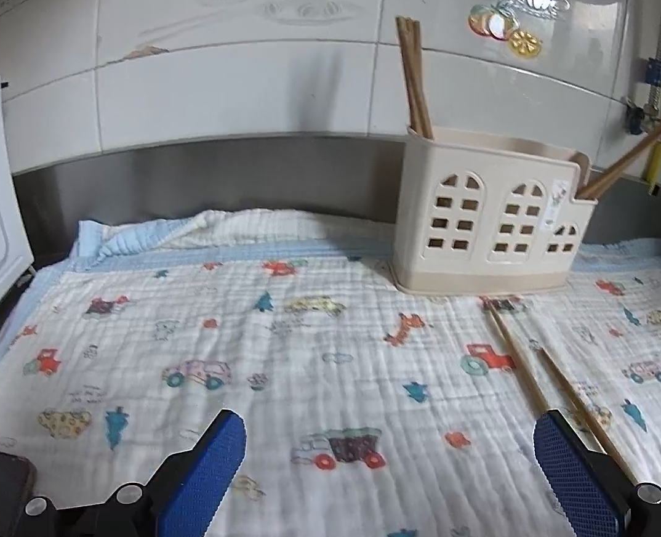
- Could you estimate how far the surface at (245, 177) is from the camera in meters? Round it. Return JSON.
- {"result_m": 0.41}
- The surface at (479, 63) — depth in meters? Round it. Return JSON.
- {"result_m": 0.37}
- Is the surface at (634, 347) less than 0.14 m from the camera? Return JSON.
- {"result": false}
